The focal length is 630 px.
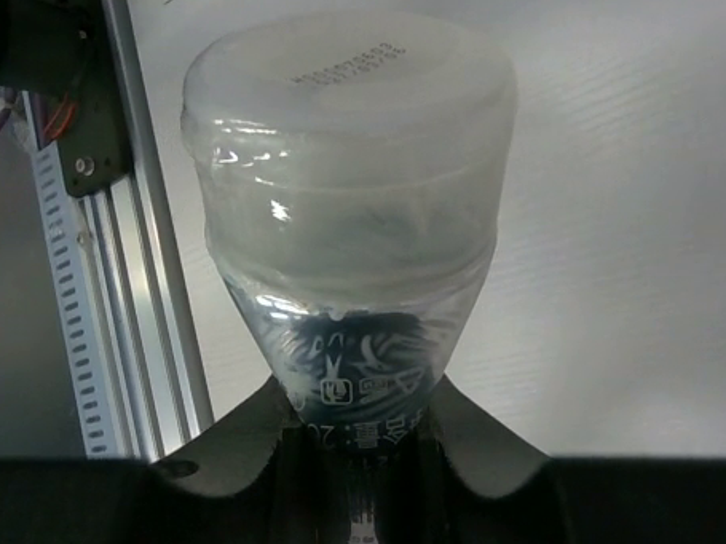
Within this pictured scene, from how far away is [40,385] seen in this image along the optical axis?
19.85 inches

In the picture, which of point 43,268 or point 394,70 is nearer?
point 394,70

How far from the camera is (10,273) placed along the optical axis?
522mm

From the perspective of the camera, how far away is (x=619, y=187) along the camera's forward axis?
0.259 meters

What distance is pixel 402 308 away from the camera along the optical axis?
8.1cm

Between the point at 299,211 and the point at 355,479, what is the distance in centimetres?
4.3

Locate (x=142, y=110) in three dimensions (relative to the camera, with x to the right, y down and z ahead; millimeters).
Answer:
(-149, -109, 422)

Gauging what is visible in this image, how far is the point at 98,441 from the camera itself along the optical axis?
460 mm

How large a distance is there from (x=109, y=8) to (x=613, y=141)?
353 mm

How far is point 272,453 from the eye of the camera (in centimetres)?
8.1

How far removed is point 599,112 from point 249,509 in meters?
0.251

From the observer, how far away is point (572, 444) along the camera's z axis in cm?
27.4

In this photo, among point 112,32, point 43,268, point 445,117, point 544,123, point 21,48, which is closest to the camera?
point 445,117

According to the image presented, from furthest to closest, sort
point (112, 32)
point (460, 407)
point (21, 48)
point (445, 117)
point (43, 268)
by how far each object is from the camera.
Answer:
point (43, 268)
point (112, 32)
point (21, 48)
point (460, 407)
point (445, 117)

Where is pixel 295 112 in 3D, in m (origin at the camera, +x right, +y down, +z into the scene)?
(-0.008, -0.019, 0.075)

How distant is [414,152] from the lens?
7.4 cm

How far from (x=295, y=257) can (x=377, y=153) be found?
0.057ft

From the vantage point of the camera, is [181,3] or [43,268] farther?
[43,268]

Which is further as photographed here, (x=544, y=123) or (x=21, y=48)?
(x=21, y=48)

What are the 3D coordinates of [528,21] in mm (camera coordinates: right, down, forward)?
(74, -112, 278)

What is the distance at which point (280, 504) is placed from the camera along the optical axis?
69 millimetres

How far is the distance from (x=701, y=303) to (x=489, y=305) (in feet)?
0.292

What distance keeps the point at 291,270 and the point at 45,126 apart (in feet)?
1.579
